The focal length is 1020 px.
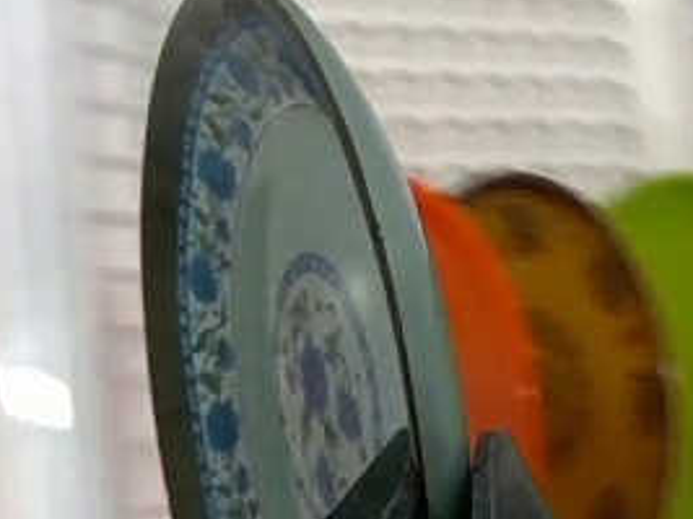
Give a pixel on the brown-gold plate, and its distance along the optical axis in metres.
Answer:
(587, 372), 0.309 metres

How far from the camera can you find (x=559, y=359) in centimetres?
31.7

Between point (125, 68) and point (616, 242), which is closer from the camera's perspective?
point (616, 242)

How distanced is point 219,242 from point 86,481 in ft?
0.577

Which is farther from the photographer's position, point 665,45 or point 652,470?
point 665,45

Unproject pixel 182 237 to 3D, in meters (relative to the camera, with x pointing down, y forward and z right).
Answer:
(-0.005, 0.237, -0.036)

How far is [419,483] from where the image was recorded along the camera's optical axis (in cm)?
11.8

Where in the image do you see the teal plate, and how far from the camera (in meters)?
(291,336), 0.201 meters

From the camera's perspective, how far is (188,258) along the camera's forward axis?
23.7 cm

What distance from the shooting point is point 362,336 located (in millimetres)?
169

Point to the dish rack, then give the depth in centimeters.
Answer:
(32, 229), 38.0 centimeters

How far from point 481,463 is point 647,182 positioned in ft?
0.866

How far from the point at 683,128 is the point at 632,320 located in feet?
0.615

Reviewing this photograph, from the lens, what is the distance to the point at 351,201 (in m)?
0.166

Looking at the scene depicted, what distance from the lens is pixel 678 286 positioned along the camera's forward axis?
35.9 centimetres

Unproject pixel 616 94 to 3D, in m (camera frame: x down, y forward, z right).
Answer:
(-0.074, 0.451, 0.121)

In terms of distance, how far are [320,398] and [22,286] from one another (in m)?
0.215

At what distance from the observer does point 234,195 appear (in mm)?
217

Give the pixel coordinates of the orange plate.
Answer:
(465, 346)

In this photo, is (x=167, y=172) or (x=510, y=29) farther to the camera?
(x=510, y=29)

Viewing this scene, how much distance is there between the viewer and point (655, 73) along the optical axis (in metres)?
0.457
